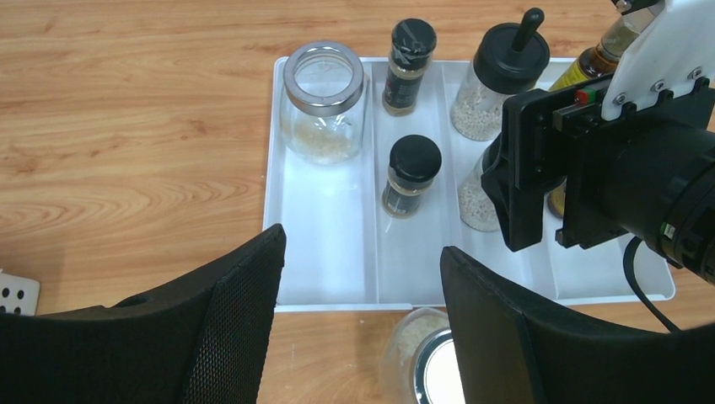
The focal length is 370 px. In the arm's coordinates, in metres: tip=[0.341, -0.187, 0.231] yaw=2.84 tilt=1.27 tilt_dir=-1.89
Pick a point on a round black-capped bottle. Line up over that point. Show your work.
Round black-capped bottle: pixel (416, 156)
Spot straight below the gripper: (356, 306)
Gap right in the image ≈ 0.043 m
Gap up in the image ≈ 0.107 m
Image right, in the arm's axes = (cos(yaw), sin(yaw)) = (cos(2.84), sin(2.84)) = (-0.955, 0.297)
Image up, in the arm's axes = (-sin(yaw), cos(yaw)) = (-0.297, -0.955)
Move = gap right × image right + gap up × image up = 0.043 × (-0.955, 0.297) + 0.107 × (-0.297, -0.955) = (-0.073, -0.089) m
New position = tip + move = (0.341, -0.187) + (-0.073, -0.089) = (0.268, -0.276) m
Length of the move = √((-0.073)² + (-0.089)²) = 0.115 m
Lined up already (within 0.02 m)? 0.115 ≥ 0.02, so no
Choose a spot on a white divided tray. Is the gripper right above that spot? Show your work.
White divided tray: pixel (361, 254)
Spot straight below the gripper: (356, 306)
Gap right in the image ≈ 0.004 m
Gap up in the image ≈ 0.056 m
Image right, in the arm's axes = (cos(yaw), sin(yaw)) = (cos(2.84), sin(2.84)) = (-0.955, 0.297)
Image up, in the arm's axes = (-sin(yaw), cos(yaw)) = (-0.297, -0.955)
Move = gap right × image right + gap up × image up = 0.004 × (-0.955, 0.297) + 0.056 × (-0.297, -0.955) = (-0.020, -0.052) m
New position = tip + move = (0.341, -0.187) + (-0.020, -0.052) = (0.321, -0.239) m
Length of the move = √((-0.020)² + (-0.052)²) = 0.056 m
Lined up (within 0.02 m)? 0.056 ≥ 0.02, so no
